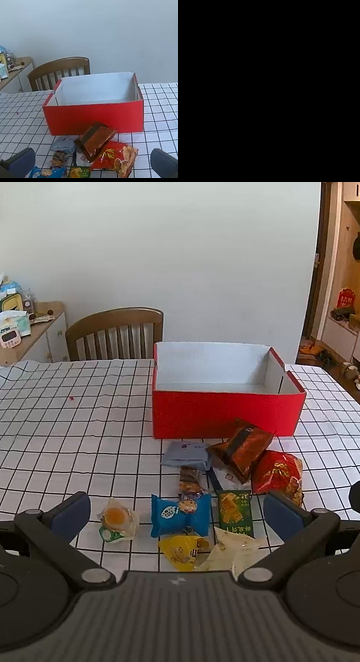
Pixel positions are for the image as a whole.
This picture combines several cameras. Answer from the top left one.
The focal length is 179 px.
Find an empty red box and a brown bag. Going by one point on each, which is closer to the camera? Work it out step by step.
Empty red box: at (95, 116), depth ≈ 48.1 cm
Brown bag: at (96, 140), depth ≈ 42.5 cm
Depths: 42.5 < 48.1
Closer: brown bag
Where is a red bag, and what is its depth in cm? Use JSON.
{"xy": [118, 158], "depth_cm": 35.7}
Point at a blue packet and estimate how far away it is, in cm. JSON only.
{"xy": [45, 176], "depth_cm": 35.6}
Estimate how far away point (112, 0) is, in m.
1.135
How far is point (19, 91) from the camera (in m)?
1.158
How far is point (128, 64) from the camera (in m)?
1.395
